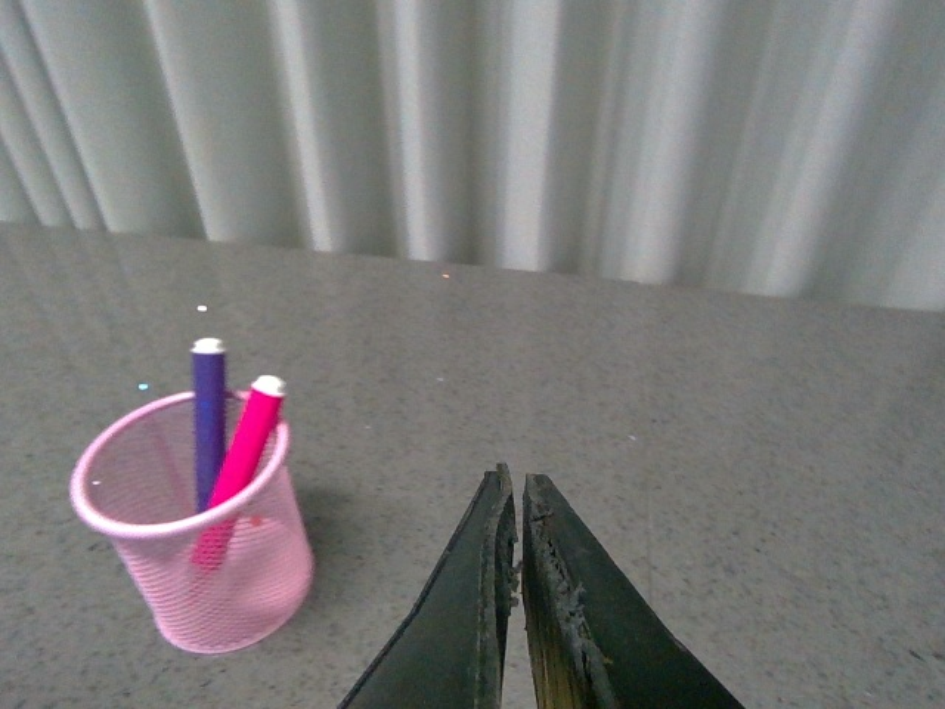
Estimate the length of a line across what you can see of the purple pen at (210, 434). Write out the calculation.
Actual size ≈ 7.1 cm
Edges: (207, 338), (212, 487)
Size in pixels = √((212 − 207)² + (487 − 338)²) = 149 px
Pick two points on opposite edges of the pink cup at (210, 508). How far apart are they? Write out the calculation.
Actual size ≈ 12.4 cm
Edges: (141, 409), (287, 619)
Size in pixels = √((287 − 141)² + (619 − 409)²) = 256 px
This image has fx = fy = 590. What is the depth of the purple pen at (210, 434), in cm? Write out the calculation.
Depth = focal length × actual size / size in pixels = 590 × 7.1 / 149 = 28.1 cm
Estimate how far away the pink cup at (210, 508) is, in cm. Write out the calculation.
Depth = focal length × actual size / size in pixels = 590 × 12.4 / 256 = 28.6 cm
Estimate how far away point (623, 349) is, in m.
0.498
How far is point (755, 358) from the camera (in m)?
0.487
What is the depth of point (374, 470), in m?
0.378
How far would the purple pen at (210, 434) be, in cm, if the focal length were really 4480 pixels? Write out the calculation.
Depth = focal length × actual size / size in pixels = 4480 × 7.1 / 149 = 213.5 cm
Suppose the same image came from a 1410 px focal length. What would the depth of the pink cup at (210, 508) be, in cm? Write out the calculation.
Depth = focal length × actual size / size in pixels = 1410 × 12.4 / 256 = 68.3 cm
